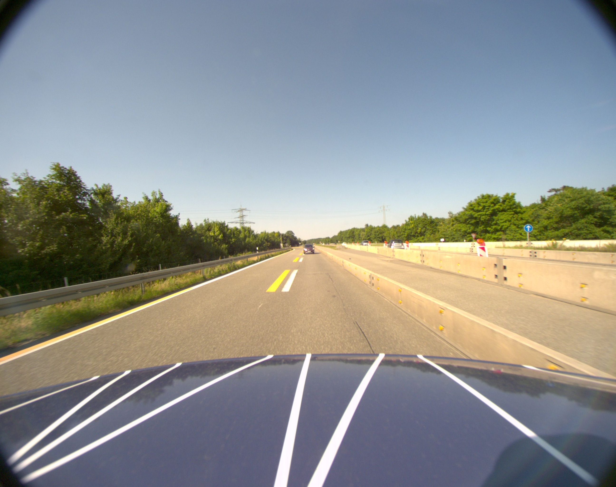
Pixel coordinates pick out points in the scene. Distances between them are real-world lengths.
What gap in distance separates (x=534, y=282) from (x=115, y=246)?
48.5 feet

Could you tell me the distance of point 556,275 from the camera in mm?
4965

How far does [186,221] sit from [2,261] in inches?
584

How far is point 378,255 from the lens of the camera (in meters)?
23.6

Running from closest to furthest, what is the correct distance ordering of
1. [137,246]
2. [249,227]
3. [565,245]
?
[137,246] < [565,245] < [249,227]

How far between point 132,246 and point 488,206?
46.3 meters

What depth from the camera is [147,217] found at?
1422cm

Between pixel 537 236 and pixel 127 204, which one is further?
pixel 537 236

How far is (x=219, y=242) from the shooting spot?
26.3 m

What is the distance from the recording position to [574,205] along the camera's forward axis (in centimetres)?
2715

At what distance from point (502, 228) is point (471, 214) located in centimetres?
520

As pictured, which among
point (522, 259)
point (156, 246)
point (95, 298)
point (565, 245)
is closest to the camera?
point (95, 298)

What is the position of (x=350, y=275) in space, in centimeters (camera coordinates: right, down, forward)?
(202, 142, 1049)

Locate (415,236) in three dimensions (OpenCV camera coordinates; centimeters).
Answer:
(2797, -249, 5687)

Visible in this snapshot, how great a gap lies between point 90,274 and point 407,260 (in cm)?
1692

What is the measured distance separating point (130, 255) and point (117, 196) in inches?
164

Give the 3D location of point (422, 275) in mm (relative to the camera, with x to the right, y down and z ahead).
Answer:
(5182, 1357, 9932)

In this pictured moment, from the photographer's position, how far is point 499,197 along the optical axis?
117ft

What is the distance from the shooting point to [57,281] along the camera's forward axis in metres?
7.60

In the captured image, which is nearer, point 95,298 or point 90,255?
point 95,298

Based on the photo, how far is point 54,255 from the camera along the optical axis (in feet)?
25.6

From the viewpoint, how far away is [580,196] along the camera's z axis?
85.8ft

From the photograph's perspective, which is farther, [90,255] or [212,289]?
[90,255]
